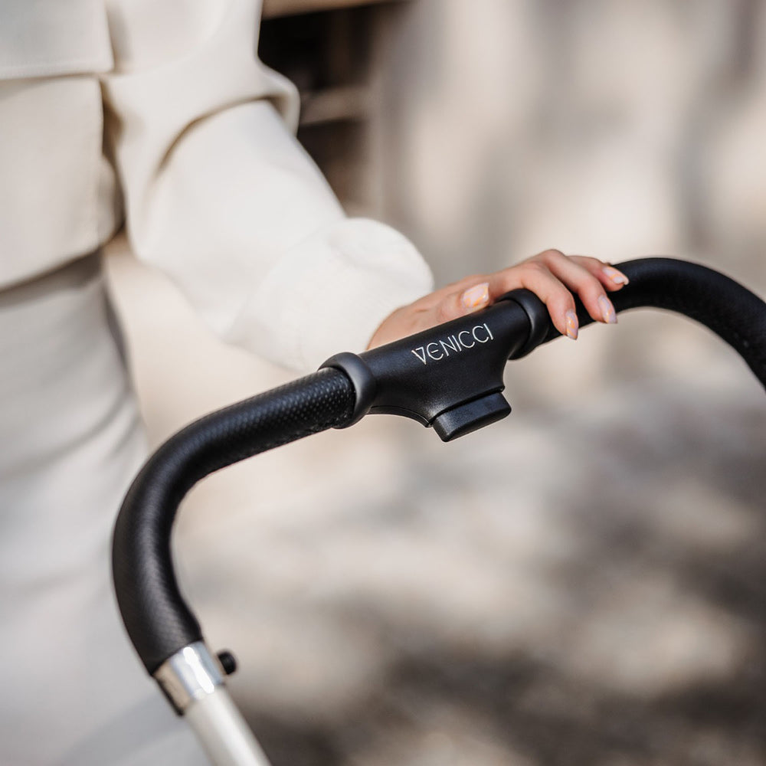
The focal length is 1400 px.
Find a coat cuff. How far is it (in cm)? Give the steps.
Location: (331, 293)
Endpoints: (237, 344), (414, 247)
Size in pixels = √((414 - 237)² + (344 - 247)²) = 202 px
Real size ≈ 13.5 cm
Distance = focal length · real size / size in pixels = 1400 · 13.5 / 202 = 93.6 cm
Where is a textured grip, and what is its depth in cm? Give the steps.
Location: (178, 475)
Endpoints: (121, 613), (325, 369)
Size in pixels = √((325 - 121)² + (613 - 369)²) = 318 px
Real size ≈ 15.4 cm
Distance = focal length · real size / size in pixels = 1400 · 15.4 / 318 = 67.8 cm
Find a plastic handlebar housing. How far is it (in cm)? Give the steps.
Location: (443, 371)
Endpoints: (357, 398), (547, 329)
Size in pixels = √((547 - 357)² + (398 - 329)²) = 202 px
Real size ≈ 10.7 cm
Distance = focal length · real size / size in pixels = 1400 · 10.7 / 202 = 74.2 cm
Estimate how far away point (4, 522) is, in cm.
97.9
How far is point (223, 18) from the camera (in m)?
0.967
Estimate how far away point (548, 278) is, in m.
0.803
